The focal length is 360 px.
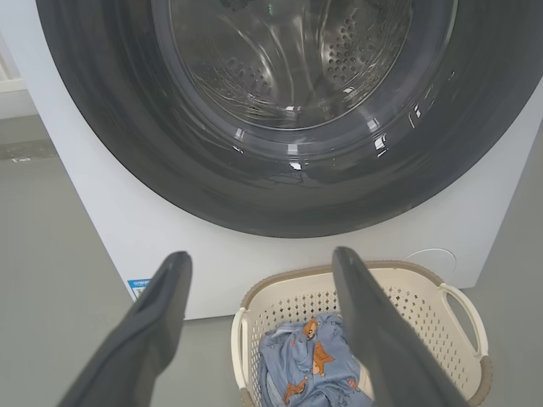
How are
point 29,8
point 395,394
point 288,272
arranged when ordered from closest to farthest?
point 395,394, point 29,8, point 288,272

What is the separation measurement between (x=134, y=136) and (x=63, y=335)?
436 mm

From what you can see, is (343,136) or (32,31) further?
(343,136)

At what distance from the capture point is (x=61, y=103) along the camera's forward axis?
37.1 cm

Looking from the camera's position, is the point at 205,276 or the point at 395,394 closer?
the point at 395,394

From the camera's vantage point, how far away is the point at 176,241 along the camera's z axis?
490 mm

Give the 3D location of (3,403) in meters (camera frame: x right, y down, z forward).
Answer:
(-0.401, 0.299, 0.523)

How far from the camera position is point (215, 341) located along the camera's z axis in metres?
0.584

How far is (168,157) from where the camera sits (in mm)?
389

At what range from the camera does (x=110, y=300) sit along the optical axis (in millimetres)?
663

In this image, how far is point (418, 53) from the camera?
0.390m

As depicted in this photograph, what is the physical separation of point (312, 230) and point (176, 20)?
0.920 ft

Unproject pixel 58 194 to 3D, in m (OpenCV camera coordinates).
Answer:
(-0.579, -0.024, 0.963)

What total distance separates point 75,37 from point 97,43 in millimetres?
18

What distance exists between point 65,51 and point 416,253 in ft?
1.677

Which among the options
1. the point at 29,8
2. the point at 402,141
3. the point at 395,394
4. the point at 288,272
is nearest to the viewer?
the point at 395,394

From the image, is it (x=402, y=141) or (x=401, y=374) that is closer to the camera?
(x=401, y=374)

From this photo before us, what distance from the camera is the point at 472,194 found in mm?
483

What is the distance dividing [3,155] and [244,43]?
1.094 metres

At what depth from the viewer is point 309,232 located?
0.455m

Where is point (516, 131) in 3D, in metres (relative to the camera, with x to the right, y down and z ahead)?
(0.297, -0.086, 0.429)

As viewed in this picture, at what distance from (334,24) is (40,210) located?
0.869 metres

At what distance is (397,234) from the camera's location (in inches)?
20.36
